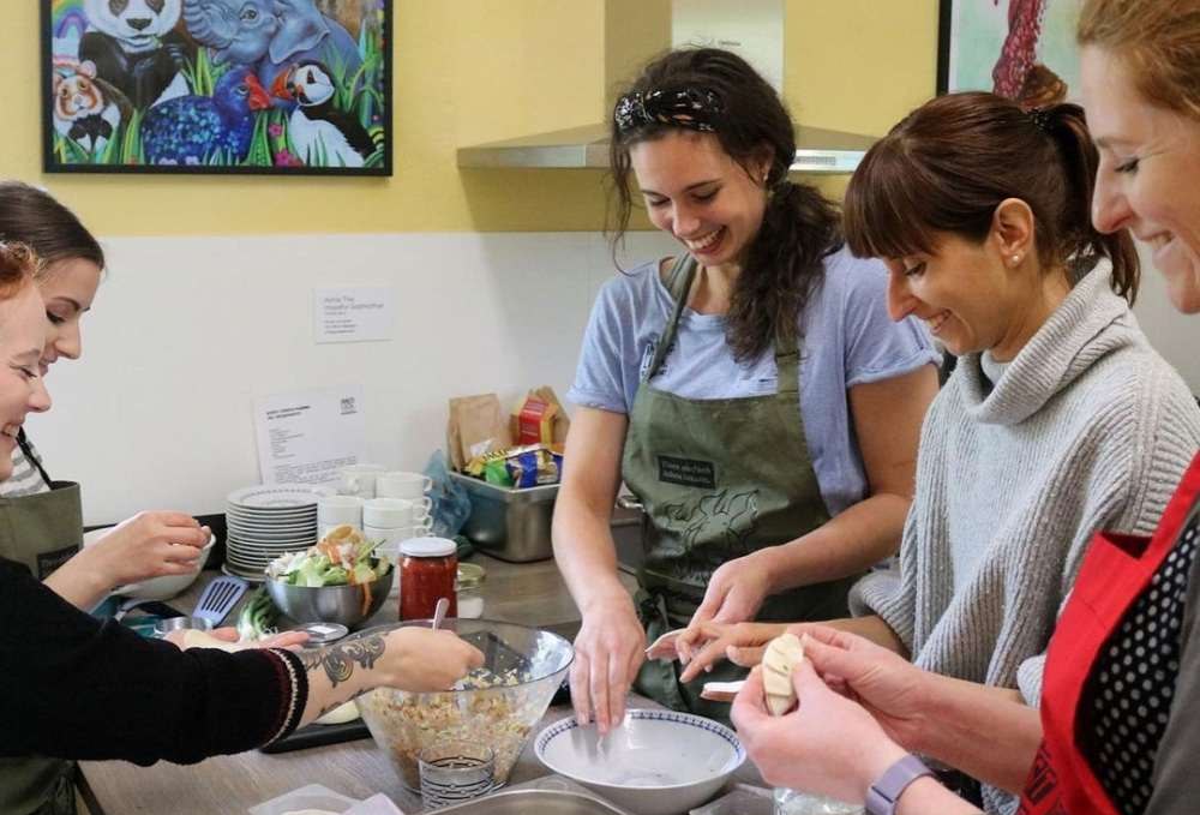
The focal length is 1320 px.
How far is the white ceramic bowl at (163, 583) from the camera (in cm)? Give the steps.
Edges: (84, 536), (215, 544)
Real size ≈ 24.0 cm
Size in pixels = √((215 - 84)² + (544 - 536)²) = 131 px
Distance from the camera = focal length · real size / size in pixels = 1320 · 24.0 / 131 = 241.8 cm
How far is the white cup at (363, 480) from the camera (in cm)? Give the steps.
Edges: (339, 472), (383, 472)
Real size ≈ 9.1 cm
Size in pixels = 383 - 339 = 44 px
Distance from the camera = focal length · real size / size in pixels = 1320 · 9.1 / 44 = 273.0 cm
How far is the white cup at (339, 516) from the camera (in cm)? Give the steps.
Edges: (316, 516), (362, 516)
Real size ≈ 8.8 cm
Size in pixels = 362 - 316 = 46 px
Distance from the camera = focal length · real size / size in pixels = 1320 · 8.8 / 46 = 252.5 cm
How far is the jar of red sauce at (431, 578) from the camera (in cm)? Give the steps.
Edges: (428, 535), (428, 620)
Real size ≈ 13.2 cm
Size in pixels = 620 - 535 = 85 px
Distance from the camera = focal length · real size / size in pixels = 1320 · 13.2 / 85 = 205.0 cm
